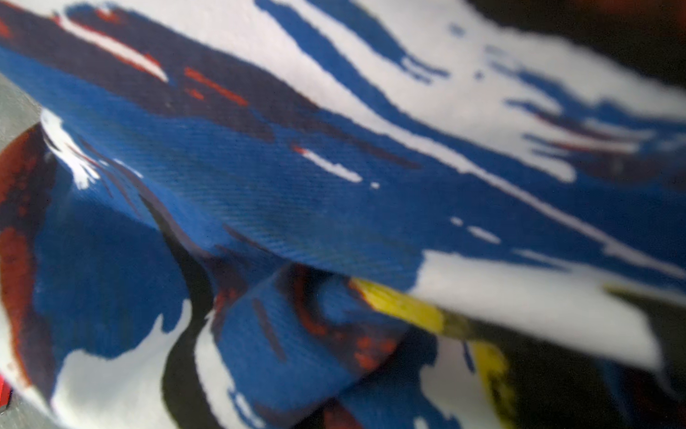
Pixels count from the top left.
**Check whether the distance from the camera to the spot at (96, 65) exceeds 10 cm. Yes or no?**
no

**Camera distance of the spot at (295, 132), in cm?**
Approximately 5.9 cm.

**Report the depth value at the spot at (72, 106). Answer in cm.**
Approximately 6.0 cm.

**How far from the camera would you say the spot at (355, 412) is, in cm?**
Close to 6.7 cm.

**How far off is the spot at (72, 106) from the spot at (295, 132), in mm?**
About 47 mm apart.

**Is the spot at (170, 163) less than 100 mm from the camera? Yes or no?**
yes

